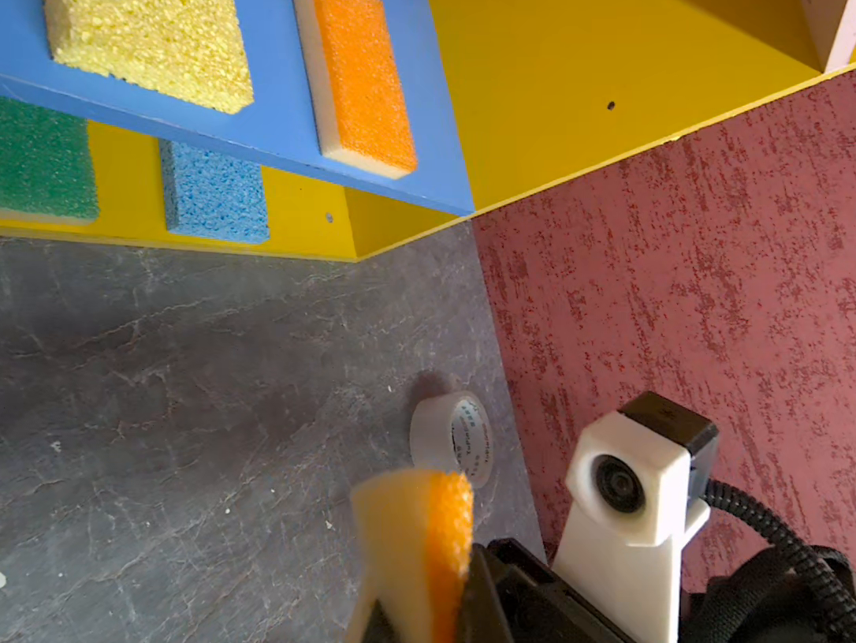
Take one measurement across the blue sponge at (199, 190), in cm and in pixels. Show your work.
Physical span ≈ 7.4 cm
Opposite edges: (164, 186), (265, 199)
Span in the image = √((265 − 164)² + (199 − 186)²) = 102 px
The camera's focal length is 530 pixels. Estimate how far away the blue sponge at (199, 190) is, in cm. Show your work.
Distance from the camera = focal length × physical span / span in the image = 530 × 7.4 / 102 = 38.5 cm
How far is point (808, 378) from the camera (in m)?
0.631
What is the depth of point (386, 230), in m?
0.502
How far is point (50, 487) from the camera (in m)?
0.274
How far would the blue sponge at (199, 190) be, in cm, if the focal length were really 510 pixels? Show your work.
Distance from the camera = focal length × physical span / span in the image = 510 × 7.4 / 102 = 37.0 cm
